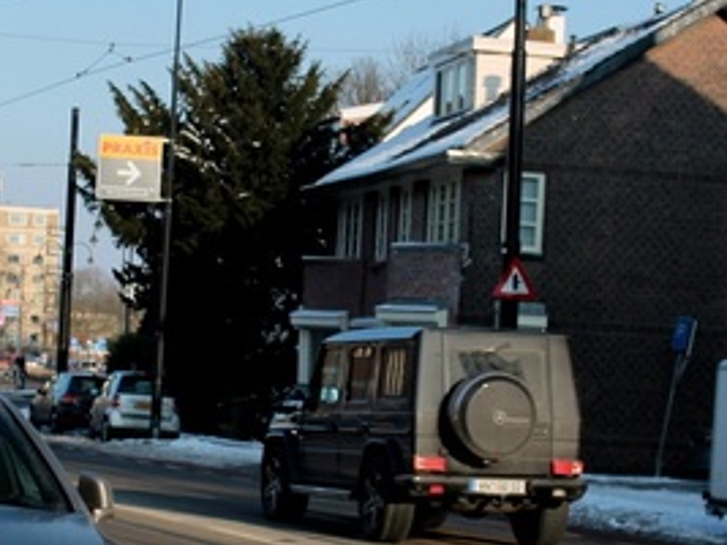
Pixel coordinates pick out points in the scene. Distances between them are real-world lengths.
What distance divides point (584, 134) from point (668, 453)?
23.6 ft

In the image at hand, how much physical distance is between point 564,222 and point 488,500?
25.9 m

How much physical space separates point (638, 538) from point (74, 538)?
19.4 m

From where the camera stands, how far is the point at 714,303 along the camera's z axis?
47.1 metres

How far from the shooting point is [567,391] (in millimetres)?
20910

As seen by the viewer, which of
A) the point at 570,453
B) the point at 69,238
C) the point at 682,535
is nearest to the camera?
the point at 570,453

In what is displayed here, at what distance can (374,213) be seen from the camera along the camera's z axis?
52.7 metres

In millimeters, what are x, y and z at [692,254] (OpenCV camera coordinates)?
(7310, -387, 46943)

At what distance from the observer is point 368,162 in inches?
2089

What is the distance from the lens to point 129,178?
54.3 m

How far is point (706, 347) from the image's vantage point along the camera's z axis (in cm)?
4689

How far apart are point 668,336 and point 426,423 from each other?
26.9 meters

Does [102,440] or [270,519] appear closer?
[270,519]

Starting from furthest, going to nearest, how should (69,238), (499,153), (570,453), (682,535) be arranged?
(69,238), (499,153), (682,535), (570,453)

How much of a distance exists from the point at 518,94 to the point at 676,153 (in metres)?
16.9

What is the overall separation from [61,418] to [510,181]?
27516 millimetres

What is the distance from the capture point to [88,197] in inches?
2352

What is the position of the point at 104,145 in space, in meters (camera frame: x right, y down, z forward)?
(-6.73, -3.30, 54.51)

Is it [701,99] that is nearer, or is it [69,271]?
[701,99]

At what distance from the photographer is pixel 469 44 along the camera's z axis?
52.4 metres

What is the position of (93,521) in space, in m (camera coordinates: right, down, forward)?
(-0.89, 0.82, 6.88)

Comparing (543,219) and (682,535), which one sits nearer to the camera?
(682,535)

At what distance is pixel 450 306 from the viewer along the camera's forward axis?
149 feet
